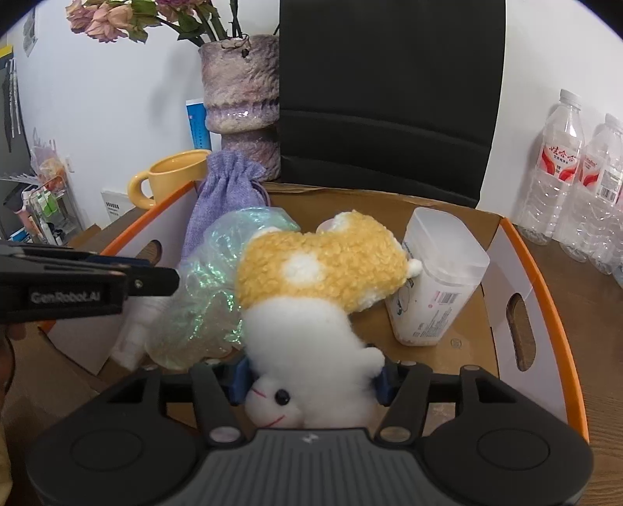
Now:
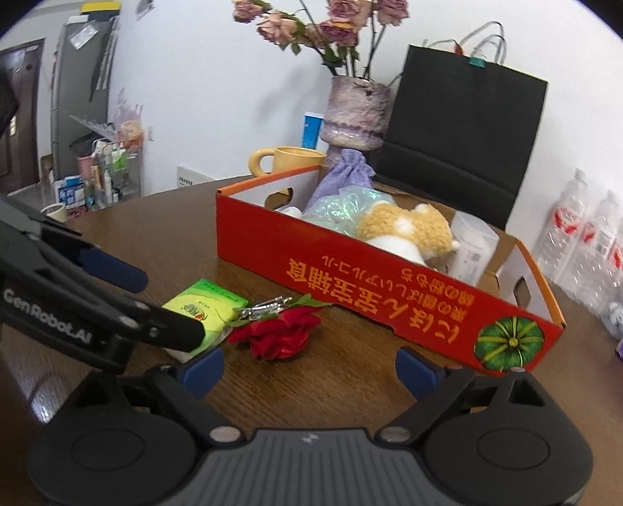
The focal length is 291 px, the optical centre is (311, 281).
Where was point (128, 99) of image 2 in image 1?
[41, 137]
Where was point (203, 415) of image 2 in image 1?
on the gripper
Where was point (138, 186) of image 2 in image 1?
[77, 220]
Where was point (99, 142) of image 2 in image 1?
[25, 193]
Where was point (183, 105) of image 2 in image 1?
[85, 128]
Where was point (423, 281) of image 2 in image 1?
hidden
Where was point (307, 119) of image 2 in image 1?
[188, 109]
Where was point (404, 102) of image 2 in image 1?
[293, 50]
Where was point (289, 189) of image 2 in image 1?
[154, 241]
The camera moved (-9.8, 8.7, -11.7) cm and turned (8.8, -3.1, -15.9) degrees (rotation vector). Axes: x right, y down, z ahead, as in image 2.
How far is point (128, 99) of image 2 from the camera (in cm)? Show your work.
In image 1: (41, 137)
Lens distortion: too large to triangulate
Depth by eye ≈ 139.2 cm
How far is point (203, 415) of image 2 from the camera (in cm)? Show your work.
In image 1: it moves with the camera, so can't triangulate
Depth by eye ≈ 6.2 cm
